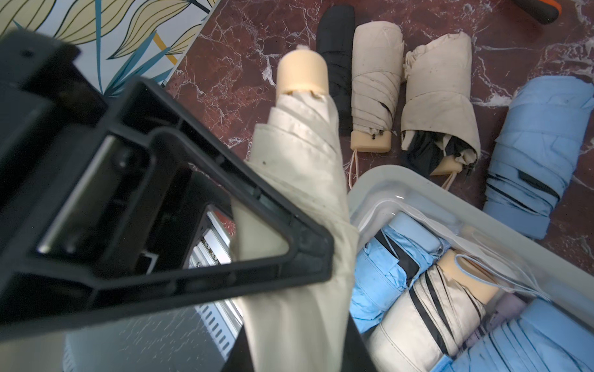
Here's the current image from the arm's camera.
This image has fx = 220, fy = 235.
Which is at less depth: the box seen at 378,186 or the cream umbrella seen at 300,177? cream umbrella
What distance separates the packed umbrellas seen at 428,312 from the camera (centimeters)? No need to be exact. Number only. 24
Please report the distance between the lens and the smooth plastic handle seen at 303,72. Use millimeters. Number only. 90
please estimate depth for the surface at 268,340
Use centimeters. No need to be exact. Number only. 6
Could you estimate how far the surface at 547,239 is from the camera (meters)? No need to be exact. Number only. 0.25
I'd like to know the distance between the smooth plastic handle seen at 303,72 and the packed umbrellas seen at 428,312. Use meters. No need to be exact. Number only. 0.27
